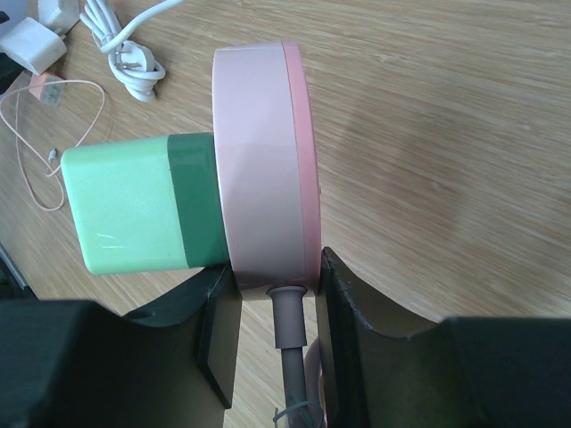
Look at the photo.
> How far off is the spot at pixel (495, 309) from whoever took this picture?
A: 6 centimeters B: 11 centimeters C: 20 centimeters D: 38 centimeters
C
> I want to know how far the spot at pixel (340, 107) is from the camera.
A: 63 centimeters B: 41 centimeters C: 26 centimeters D: 17 centimeters
C
> Say which is more distant from the camera: the spot at pixel (151, 147) or the spot at pixel (12, 124).
A: the spot at pixel (12, 124) B: the spot at pixel (151, 147)
A
> More than 30 centimeters between the camera and the spot at pixel (466, 235)?
A: Yes B: No
B
> How far away from the viewer does the spot at pixel (369, 178) sit?
A: 25 centimeters B: 42 centimeters
A
> depth of the spot at pixel (36, 230)
A: 163 centimeters B: 30 centimeters C: 93 centimeters D: 53 centimeters
D
